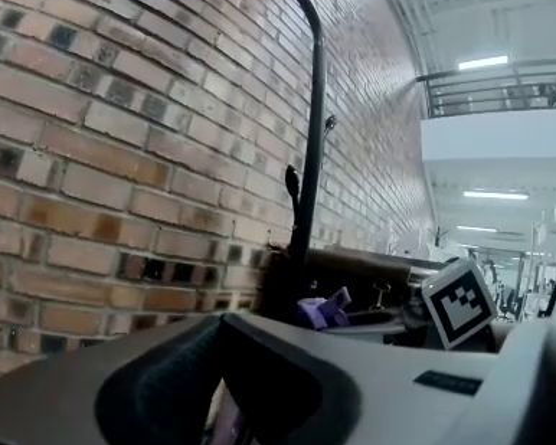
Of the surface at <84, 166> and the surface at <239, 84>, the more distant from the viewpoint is the surface at <239, 84>.
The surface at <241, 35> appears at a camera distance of 47.1 centimetres.
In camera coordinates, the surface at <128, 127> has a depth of 30.7 centimetres.
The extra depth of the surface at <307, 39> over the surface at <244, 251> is 15.5 centimetres.
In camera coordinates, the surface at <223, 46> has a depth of 43.6 centimetres.
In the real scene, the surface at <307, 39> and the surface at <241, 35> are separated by 37.6 centimetres, point to point.
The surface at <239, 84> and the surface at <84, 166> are 41.5 centimetres apart.
